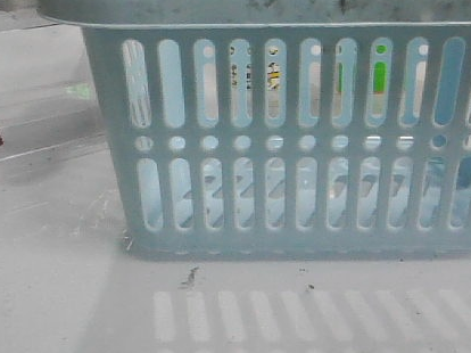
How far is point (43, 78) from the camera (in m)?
0.70
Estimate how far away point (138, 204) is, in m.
0.35
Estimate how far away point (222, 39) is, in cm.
29.7
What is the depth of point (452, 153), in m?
0.33
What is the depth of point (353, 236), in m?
0.36
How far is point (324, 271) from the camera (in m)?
0.36
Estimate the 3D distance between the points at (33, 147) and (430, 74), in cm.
38.2
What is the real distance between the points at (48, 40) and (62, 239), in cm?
53.5
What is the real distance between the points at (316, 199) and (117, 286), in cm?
13.4
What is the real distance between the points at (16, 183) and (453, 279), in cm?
34.8
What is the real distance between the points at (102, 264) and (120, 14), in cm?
17.8
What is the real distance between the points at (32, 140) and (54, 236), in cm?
17.0
